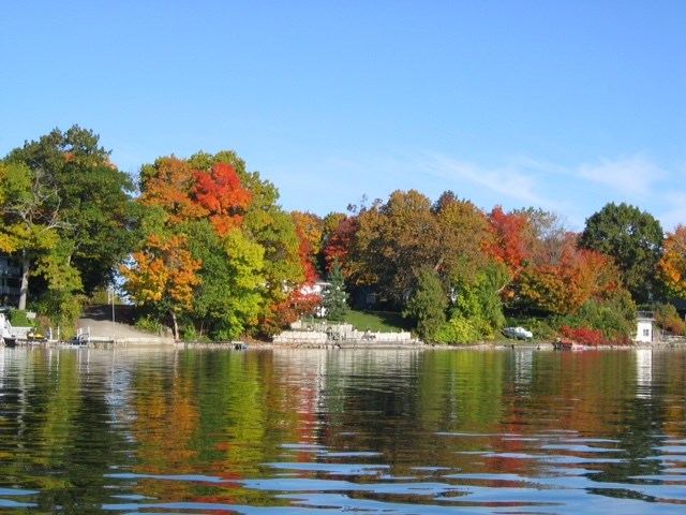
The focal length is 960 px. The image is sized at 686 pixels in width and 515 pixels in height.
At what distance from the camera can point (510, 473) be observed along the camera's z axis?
14516 mm

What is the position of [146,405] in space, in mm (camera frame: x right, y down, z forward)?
(-4899, 3671, 23984)

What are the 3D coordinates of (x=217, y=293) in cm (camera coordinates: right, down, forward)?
(-946, 270, 7231)

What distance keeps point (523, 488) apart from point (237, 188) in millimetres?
65609

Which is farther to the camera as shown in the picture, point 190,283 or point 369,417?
point 190,283

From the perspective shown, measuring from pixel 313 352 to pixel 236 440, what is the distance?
157 feet

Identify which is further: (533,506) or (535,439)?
(535,439)

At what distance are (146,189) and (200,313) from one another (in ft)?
42.3

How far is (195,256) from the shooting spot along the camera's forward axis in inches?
2835

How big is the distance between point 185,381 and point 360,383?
6.03 metres

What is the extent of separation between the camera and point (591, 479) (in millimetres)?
14219

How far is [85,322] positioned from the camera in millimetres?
72500

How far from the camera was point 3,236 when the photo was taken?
65.4 m

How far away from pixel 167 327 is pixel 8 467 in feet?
196

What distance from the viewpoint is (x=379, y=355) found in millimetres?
61969

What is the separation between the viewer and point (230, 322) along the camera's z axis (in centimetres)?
7319

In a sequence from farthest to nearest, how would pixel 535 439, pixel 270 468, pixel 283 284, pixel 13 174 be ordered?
pixel 283 284 → pixel 13 174 → pixel 535 439 → pixel 270 468

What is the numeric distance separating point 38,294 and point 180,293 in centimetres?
1272

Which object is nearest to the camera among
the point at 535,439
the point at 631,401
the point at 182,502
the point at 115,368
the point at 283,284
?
the point at 182,502

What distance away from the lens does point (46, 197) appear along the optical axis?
6631 centimetres

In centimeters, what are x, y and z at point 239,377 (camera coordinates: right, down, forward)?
(-389, 449, 3619)

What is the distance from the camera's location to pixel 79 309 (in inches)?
2687

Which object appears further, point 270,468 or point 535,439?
point 535,439
